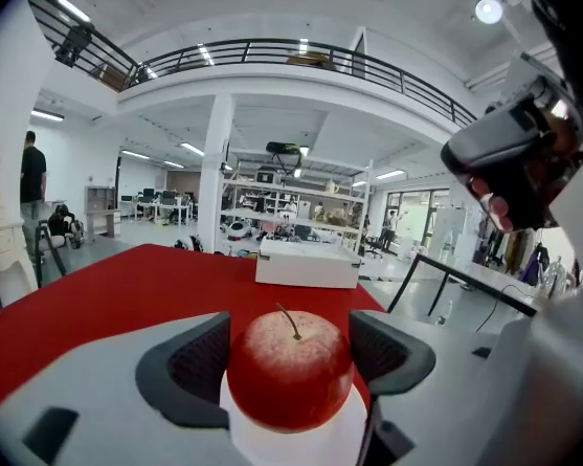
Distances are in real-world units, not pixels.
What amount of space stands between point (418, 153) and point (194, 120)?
16.842 ft

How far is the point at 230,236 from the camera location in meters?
2.208

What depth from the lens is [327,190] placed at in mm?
2183

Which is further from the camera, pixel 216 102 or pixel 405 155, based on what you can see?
pixel 405 155

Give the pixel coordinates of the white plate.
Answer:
(305, 463)

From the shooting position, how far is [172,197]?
4858mm

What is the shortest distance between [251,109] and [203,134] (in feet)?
6.491

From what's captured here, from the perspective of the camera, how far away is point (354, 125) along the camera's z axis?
255.9 cm

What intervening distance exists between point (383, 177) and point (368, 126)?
2292 mm

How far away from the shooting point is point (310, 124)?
9.296ft

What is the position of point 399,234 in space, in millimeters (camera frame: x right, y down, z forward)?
(3998, 28, 5217)

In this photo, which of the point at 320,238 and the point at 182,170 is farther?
the point at 182,170

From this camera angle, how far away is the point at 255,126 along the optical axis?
123.95 inches

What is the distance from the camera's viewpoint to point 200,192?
6.254ft

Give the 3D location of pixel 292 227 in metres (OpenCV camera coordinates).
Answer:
(0.023, -0.114, 3.412)

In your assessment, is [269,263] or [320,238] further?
[320,238]

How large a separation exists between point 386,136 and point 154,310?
3.894m

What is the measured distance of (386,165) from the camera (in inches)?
148.61
